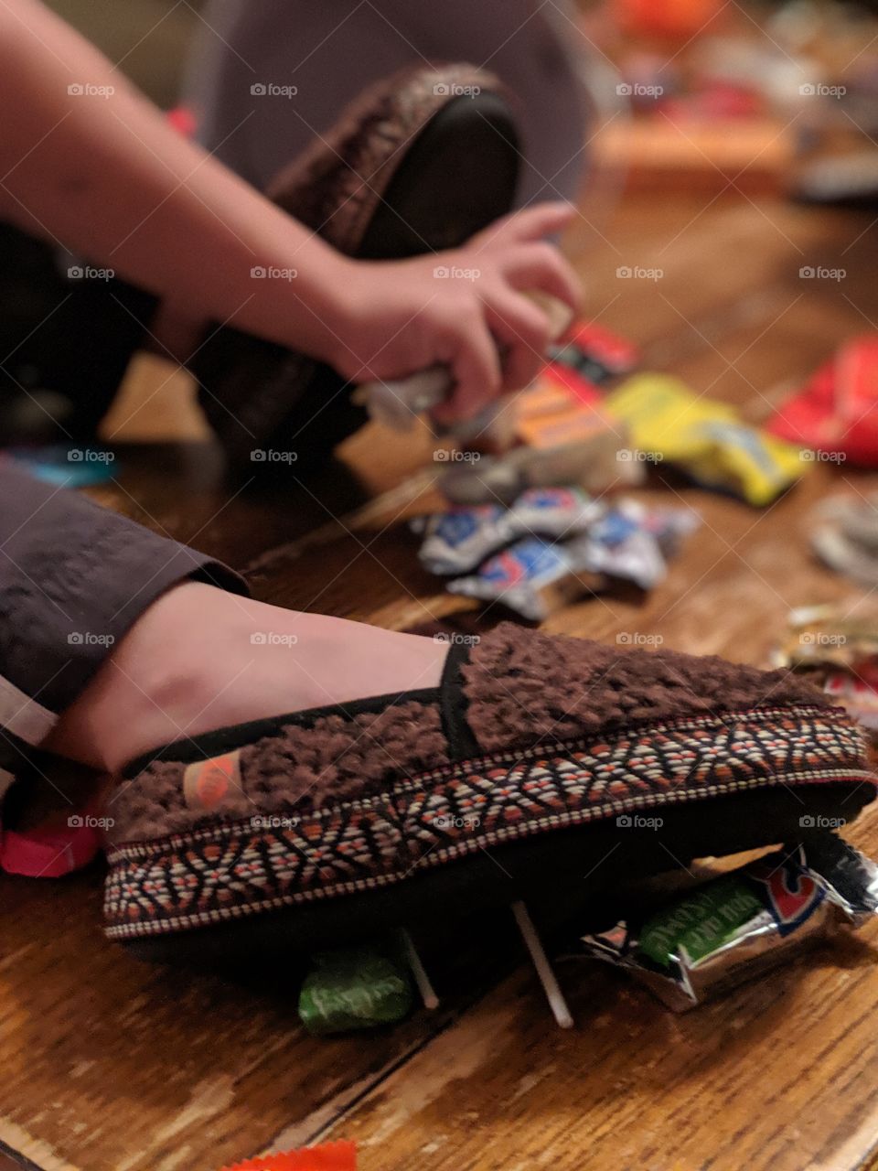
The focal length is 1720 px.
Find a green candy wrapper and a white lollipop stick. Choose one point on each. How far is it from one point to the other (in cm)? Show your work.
Green candy wrapper: at (354, 992), depth ≈ 46.9 cm
White lollipop stick: at (542, 966), depth ≈ 47.9 cm
Offset across the image ≈ 5.2 cm
Depth offset = 47.9 - 46.9 = 1.0 cm
Distance = √(offset across the image² + depth offset²) = √(5.2² + 1.0²) = 5.3 cm
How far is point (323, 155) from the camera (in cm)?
54.8
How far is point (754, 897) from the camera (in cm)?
47.8
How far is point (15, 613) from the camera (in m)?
0.470
